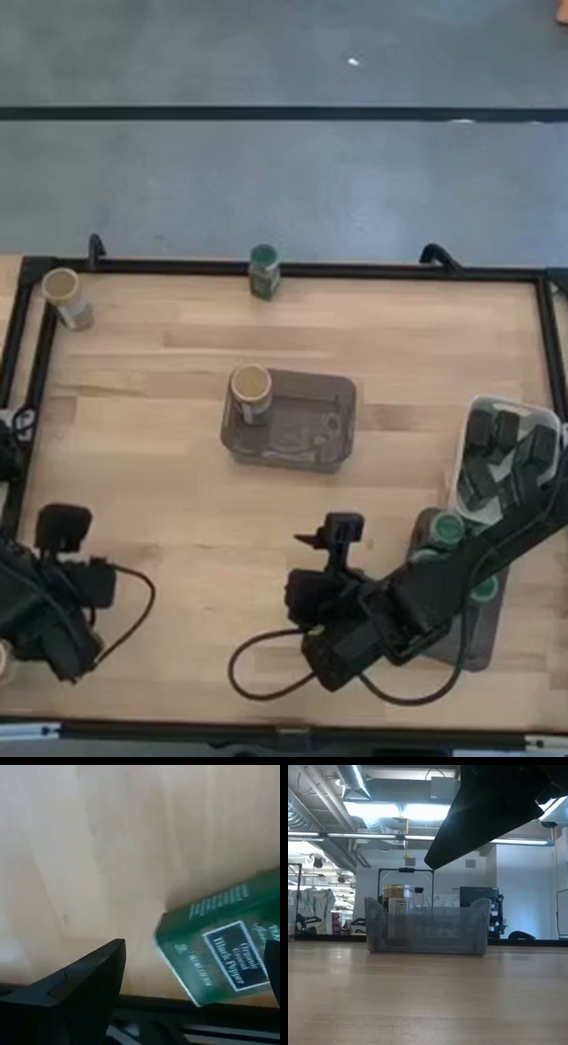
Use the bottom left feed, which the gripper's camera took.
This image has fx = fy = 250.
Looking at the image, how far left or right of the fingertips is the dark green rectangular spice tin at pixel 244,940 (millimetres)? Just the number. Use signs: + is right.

+28

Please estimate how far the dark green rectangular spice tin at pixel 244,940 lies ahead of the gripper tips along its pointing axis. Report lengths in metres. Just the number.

0.012

